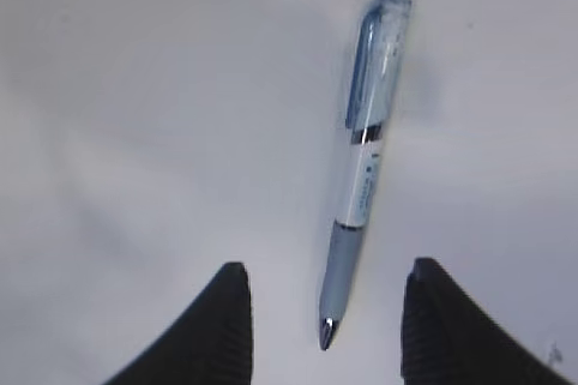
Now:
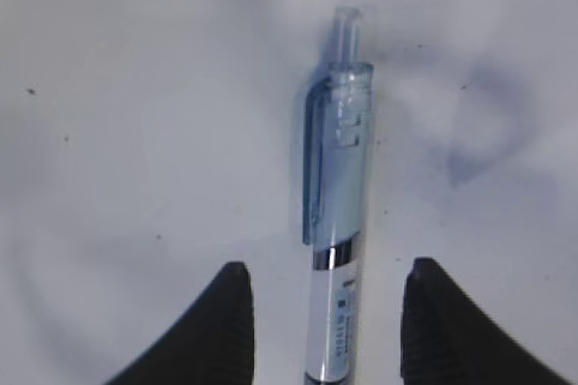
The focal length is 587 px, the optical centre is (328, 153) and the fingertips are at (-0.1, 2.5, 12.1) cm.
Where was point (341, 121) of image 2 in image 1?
[386, 37]
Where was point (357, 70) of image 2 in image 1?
[401, 3]
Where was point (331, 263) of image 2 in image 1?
[363, 140]
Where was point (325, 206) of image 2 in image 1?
[365, 98]
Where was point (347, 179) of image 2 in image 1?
[384, 80]
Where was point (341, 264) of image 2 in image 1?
[371, 141]
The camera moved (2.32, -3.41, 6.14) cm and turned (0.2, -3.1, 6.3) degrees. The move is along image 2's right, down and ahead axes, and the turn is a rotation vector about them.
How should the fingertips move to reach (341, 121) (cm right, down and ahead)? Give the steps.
Same point in image 1: (386, 37)
Lens distortion: small
Corrected for the turn = (386, 37) rotated by (-0.2, 3.1, -6.3) degrees = (405, 31)
Shift in y = 31 - 121 = -90 px
Pixels from centre = 31 - 153 = -122 px
Depth = (focal length · move down - pixels from centre · move ahead) / shift = (587 · (-3.41) - (-122) · 6.14) / (-90) = (-2001.67 - (-749.08)) / (-90) = -1252.59 / (-90) = 13.9 cm
Right of the camera = (x - centre x) · depth / focal length = (341 - 328) · 13.9 / 587 = 0.3 cm
Down from the camera = (y - centre y) · depth / focal length = (121 - 153) · 13.9 / 587 = -0.8 cm
Offset = (right, down, depth) - fingertips = (0.3, -0.8, 13.9) - (-0.1, 2.5, 12.1) = (0.4, -3.3, 1.8) cm
Is that point where the fingertips would close? no
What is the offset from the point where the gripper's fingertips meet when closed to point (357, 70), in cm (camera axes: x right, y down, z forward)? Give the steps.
Same point in image 1: (401, 3)
Lens distortion: small
Corrected for the turn = (401, 3) rotated by (-0.2, 3.1, -6.3) degrees = (416, -5)
Shift in y = -5 - 70 = -75 px
Pixels from centre = -5 - 153 = -158 px
Depth = (focal length · move down - pixels from centre · move ahead) / shift = (587 · (-3.41) - (-158) · 6.14) / (-75) = (-2001.67 - (-970.12)) / (-75) = -1031.55 / (-75) = 13.8 cm
Right of the camera = (x - centre x) · depth / focal length = (357 - 328) · 13.8 / 587 = 0.7 cm
Down from the camera = (y - centre y) · depth / focal length = (70 - 153) · 13.8 / 587 = -2.0 cm
Offset = (right, down, depth) - fingertips = (0.7, -2.0, 13.8) - (-0.1, 2.5, 12.1) = (0.8, -4.5, 1.7) cm
Is that point where the fingertips would close? no
